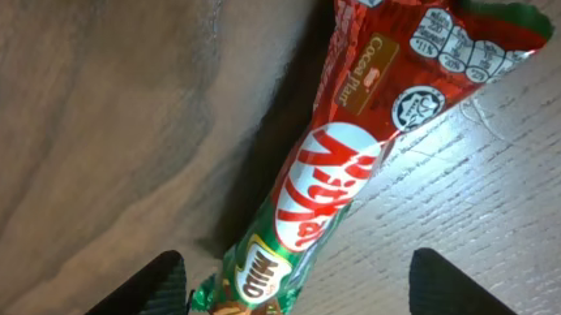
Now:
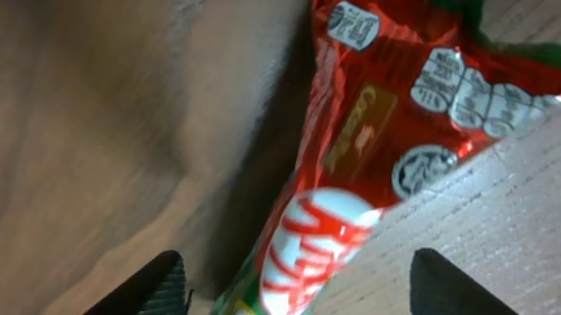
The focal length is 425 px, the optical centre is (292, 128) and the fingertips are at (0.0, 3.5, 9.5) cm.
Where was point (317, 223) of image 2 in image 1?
[329, 153]
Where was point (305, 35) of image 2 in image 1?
[326, 5]
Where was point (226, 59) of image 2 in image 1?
[257, 24]
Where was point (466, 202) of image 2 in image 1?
[455, 166]
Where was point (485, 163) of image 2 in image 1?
[473, 129]
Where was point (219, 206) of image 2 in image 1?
[237, 163]
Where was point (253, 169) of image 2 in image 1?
[270, 128]
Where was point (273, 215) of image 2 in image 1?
[287, 161]
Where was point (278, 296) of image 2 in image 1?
[290, 224]
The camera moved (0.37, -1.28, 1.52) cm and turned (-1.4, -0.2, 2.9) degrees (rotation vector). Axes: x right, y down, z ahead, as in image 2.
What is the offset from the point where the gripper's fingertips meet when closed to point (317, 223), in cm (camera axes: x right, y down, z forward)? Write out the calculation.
In image 1: (329, 153)
Lens distortion: small
Corrected for the turn = (329, 153) rotated by (1.4, 0.2, -2.9) degrees = (331, 141)
Parallax in y = 141 - 223 = -82 px
Pixels from centre = 141 - 128 = 13 px
Depth = (focal length · move down - pixels from centre · move ahead) / parallax = (425 · (-1.28) - 13 · 1.52) / (-82) = (-544 - 19.76) / (-82) = -563.76 / (-82) = 6.9 cm
Right of the camera = (x - centre x) · depth / focal length = (317 - 292) · 6.9 / 425 = 0.4 cm
Down from the camera = (y - centre y) · depth / focal length = (223 - 128) · 6.9 / 425 = 1.5 cm
Offset = (right, down, depth) - fingertips = (0.4, 1.5, 6.9) - (0.0, 3.5, 9.5) = (0.4, -2.0, -2.6) cm
Between the fingers? no
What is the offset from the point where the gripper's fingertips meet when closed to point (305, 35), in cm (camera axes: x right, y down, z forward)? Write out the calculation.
In image 1: (326, 5)
Lens distortion: small
Corrected for the turn = (326, 5) rotated by (1.4, 0.2, -2.9) degrees = (321, -8)
Parallax in y = -8 - 35 = -43 px
Pixels from centre = -8 - 128 = -136 px
Depth = (focal length · move down - pixels from centre · move ahead) / parallax = (425 · (-1.28) - (-136) · 1.52) / (-43) = (-544 - (-206.72)) / (-43) = -337.28 / (-43) = 7.8 cm
Right of the camera = (x - centre x) · depth / focal length = (305 - 292) · 7.8 / 425 = 0.2 cm
Down from the camera = (y - centre y) · depth / focal length = (35 - 128) · 7.8 / 425 = -1.7 cm
Offset = (right, down, depth) - fingertips = (0.2, -1.7, 7.8) - (0.0, 3.5, 9.5) = (0.2, -5.2, -1.7) cm
Between the fingers? no
